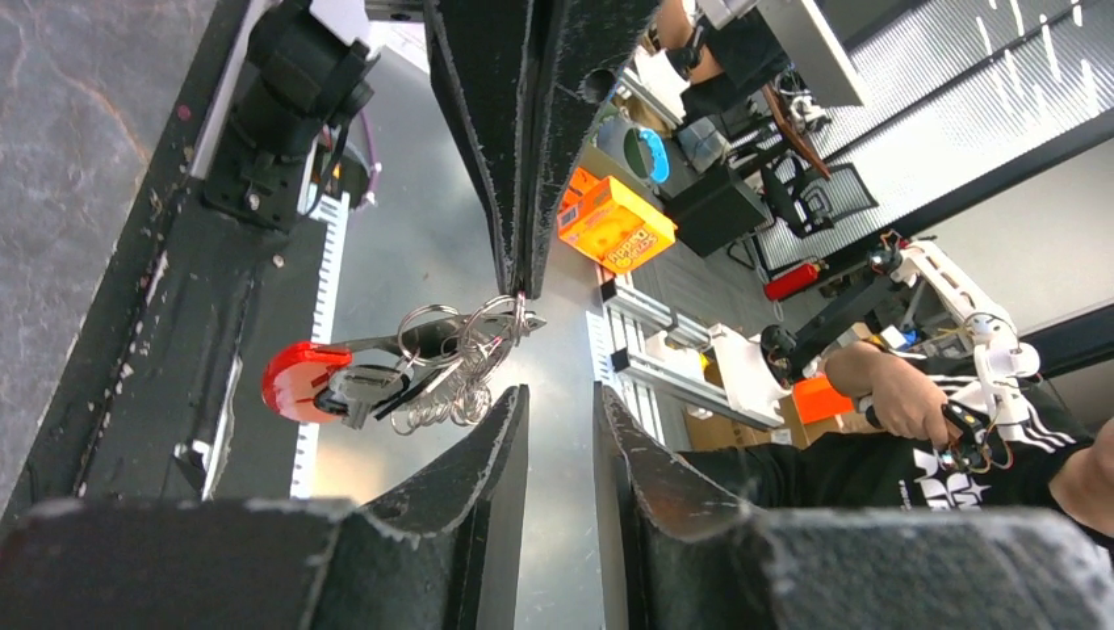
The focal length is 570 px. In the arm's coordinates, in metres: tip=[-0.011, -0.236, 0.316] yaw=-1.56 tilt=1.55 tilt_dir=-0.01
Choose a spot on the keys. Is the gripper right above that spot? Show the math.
Keys: pixel (368, 389)
Going straight down, the gripper lands at: (191, 587)
Offset right in the picture ~ -0.020 m, after correcting for the viewing angle (in raw pixels, the point is right of the landing spot)
Offset up in the picture ~ 0.023 m
Picture right, in the arm's axes = (cos(yaw), sin(yaw)) = (cos(-1.56), sin(-1.56)) = (0.011, -1.000)
Picture up, in the arm's axes = (-sin(yaw), cos(yaw)) = (1.000, 0.011)
Move = offset right * picture right + offset up * picture up = -0.020 * (0.011, -1.000) + 0.023 * (1.000, 0.011) = (0.023, 0.020) m
Target = tip + move = (-0.011, -0.236) + (0.023, 0.020) = (0.012, -0.216) m
Distance to move = sqrt(0.023**2 + 0.020**2) = 0.030 m
Lined up (within 0.02 m)? 0.030 >= 0.02, so no
